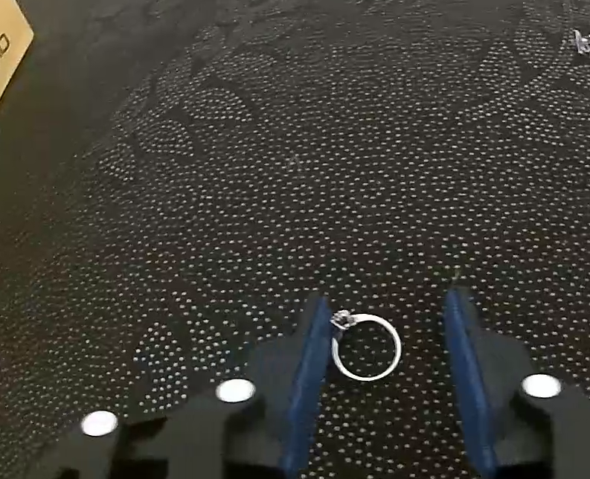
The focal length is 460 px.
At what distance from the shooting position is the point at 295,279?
14.0cm

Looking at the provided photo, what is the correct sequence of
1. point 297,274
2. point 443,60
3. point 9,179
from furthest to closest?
point 9,179 > point 443,60 > point 297,274

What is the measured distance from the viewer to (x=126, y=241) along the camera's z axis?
6.28 inches

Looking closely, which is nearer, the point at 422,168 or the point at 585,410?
the point at 585,410

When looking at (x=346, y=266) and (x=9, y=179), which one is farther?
(x=9, y=179)

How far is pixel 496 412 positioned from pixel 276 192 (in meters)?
0.105

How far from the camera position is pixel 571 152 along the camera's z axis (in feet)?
0.455

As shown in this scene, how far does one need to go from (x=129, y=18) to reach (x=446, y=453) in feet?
0.874

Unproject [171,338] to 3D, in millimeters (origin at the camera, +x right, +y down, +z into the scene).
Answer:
(-40, 31, 139)

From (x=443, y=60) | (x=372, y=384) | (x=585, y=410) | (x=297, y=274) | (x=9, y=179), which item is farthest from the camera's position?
(x=9, y=179)

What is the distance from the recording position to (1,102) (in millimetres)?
230

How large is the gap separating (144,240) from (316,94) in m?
0.087

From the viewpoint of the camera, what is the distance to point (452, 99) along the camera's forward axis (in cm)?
16.0

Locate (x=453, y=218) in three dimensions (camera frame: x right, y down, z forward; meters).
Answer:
(0.050, -0.006, 0.138)

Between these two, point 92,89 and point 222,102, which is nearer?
point 222,102

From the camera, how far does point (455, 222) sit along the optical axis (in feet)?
0.448

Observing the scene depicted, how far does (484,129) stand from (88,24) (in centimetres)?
24.5

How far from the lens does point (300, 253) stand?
0.469 ft

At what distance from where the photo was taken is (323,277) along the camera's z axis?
0.453 feet

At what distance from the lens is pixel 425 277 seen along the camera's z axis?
0.131 meters

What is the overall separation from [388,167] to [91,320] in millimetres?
117

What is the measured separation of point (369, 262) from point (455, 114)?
0.222 ft

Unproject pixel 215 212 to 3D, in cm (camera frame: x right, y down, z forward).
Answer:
(-2.8, -0.9, 15.7)
